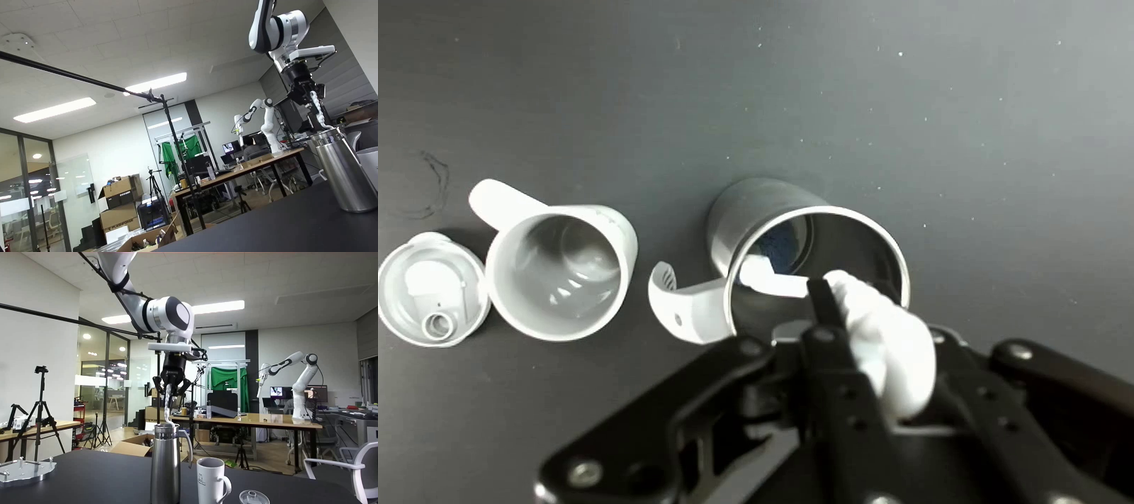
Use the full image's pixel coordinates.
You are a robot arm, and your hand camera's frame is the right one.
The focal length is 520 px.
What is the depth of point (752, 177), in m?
0.449
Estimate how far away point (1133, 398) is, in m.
0.105
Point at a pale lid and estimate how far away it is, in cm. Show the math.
Position in the image: (431, 283)
Opposite edges: (388, 328), (476, 257)
Size in the image = √((476 - 388)² + (328 - 257)²) = 113 px
Actual size ≈ 8.9 cm
Distance = focal length × actual size / size in the image = 520 × 8.9 / 113 = 41.0 cm
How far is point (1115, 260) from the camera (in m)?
0.503
